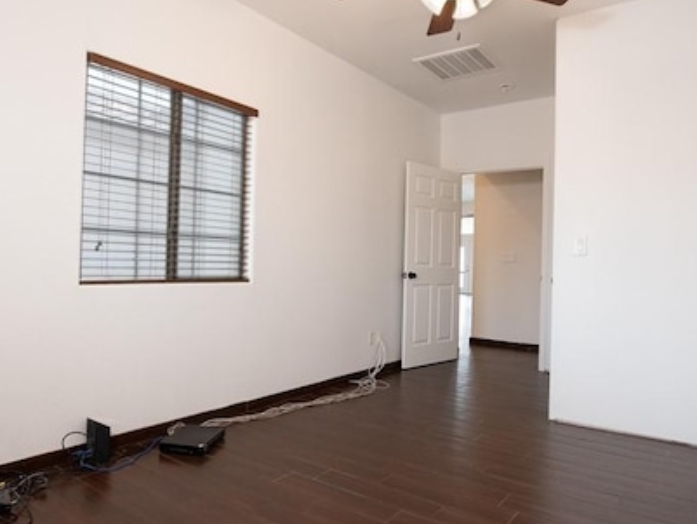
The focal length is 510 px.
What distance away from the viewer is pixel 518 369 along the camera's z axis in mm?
5180

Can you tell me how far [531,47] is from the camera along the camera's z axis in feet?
13.0

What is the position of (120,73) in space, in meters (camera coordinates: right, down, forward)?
(-1.25, -1.03, 2.74)

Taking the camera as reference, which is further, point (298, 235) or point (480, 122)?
point (480, 122)

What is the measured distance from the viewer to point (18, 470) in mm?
2304

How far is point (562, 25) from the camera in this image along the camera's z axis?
3506mm

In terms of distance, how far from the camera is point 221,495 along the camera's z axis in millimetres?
2219

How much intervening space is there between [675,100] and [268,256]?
108 inches

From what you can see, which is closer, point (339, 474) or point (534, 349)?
point (339, 474)

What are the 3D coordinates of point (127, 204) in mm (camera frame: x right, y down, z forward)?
(-1241, -321, 2822)

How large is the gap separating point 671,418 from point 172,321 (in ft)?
9.93

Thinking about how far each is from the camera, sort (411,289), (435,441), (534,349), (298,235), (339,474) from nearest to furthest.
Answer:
(339,474) → (435,441) → (298,235) → (411,289) → (534,349)

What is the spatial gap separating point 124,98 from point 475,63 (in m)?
2.81

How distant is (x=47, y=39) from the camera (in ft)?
7.82

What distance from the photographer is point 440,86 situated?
4.85 metres

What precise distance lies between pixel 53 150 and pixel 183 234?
901mm

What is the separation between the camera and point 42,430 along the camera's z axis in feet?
7.86

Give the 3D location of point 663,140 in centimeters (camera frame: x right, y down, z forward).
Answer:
(190, -74, 319)

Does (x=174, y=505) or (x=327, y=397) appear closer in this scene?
(x=174, y=505)

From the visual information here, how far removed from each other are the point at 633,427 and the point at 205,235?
2.93 m

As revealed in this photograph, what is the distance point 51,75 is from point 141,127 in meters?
0.55

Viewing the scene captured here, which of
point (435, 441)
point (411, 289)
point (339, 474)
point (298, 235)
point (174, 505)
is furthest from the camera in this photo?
point (411, 289)

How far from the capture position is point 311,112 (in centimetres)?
400
